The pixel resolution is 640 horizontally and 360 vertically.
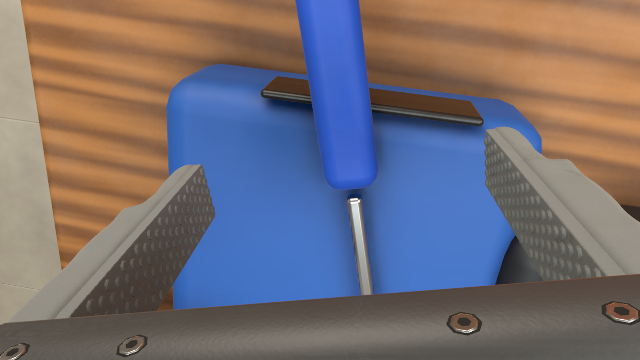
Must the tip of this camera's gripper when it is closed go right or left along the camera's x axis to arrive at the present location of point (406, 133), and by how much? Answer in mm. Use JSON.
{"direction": "right", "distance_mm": 38}

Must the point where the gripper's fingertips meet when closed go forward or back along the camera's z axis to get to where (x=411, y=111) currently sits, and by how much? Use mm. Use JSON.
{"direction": "forward", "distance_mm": 59}

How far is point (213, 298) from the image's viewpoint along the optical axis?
0.314m

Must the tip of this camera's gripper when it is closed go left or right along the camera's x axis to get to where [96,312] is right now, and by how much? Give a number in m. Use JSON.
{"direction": "left", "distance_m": 0.063}

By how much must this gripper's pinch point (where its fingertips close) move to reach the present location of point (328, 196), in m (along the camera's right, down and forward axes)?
(-0.004, 0.012, 0.087)

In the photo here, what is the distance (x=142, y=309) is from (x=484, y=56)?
0.865 ft

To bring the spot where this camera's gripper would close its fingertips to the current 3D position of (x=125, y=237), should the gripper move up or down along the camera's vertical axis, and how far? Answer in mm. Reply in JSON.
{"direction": "down", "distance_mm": 19}

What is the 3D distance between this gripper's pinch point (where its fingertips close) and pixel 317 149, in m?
0.078

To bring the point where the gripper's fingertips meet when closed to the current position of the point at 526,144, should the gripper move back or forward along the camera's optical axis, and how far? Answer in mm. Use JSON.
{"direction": "back", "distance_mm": 32}

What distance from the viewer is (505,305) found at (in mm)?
68

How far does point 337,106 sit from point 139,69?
7.23 inches

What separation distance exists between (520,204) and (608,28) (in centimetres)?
22.2

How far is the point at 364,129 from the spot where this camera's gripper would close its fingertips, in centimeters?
5.6

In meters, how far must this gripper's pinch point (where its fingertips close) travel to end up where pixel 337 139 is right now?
0.054

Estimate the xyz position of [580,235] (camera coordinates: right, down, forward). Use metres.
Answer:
(0.056, 0.012, 0.101)

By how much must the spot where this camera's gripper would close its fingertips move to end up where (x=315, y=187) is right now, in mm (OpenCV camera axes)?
(-11, 6, 86)

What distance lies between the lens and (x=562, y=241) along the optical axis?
0.354ft

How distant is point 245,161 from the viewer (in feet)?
0.886

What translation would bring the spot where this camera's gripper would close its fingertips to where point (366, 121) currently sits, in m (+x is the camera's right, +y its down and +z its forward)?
(0.015, -0.028, 0.049)

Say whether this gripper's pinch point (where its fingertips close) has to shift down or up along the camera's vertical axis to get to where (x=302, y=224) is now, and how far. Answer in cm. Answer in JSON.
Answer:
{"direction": "down", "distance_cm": 2.9}
